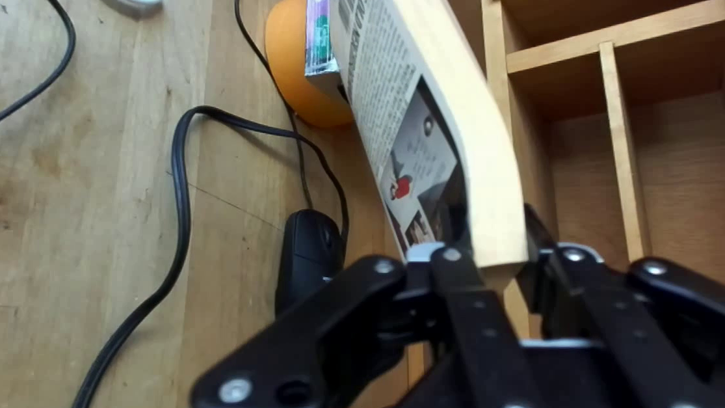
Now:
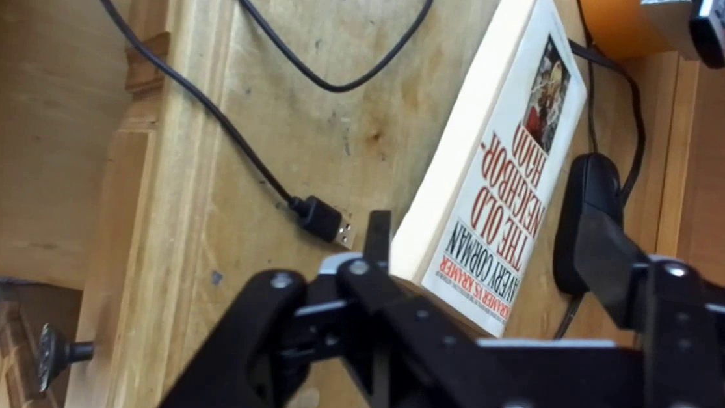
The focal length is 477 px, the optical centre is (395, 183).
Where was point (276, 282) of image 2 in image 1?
on the gripper
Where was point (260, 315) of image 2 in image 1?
on the gripper
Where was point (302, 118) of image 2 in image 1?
out of view
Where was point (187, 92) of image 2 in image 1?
out of view
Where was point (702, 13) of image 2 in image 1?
[344, 81]
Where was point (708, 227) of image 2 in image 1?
hidden
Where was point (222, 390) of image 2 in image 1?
on the gripper
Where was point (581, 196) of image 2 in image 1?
[293, 250]
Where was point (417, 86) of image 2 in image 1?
[57, 152]
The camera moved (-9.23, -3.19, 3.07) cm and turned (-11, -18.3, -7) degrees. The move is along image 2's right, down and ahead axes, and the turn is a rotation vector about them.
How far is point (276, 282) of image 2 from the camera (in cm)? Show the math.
Match in image 1: it moves with the camera, so can't triangulate
Depth: about 11.1 cm
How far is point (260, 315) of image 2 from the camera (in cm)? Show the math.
Match in image 1: it moves with the camera, so can't triangulate
Depth: about 10.1 cm
